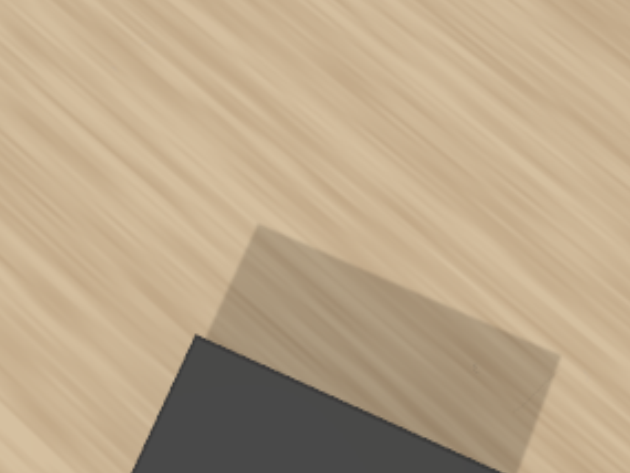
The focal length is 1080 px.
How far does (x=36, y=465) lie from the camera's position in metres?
0.240

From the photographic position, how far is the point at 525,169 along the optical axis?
0.252 meters

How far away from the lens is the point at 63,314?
0.246 m

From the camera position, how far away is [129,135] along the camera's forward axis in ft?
0.831

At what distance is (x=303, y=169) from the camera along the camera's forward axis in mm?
252

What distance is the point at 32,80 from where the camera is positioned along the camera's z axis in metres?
0.256
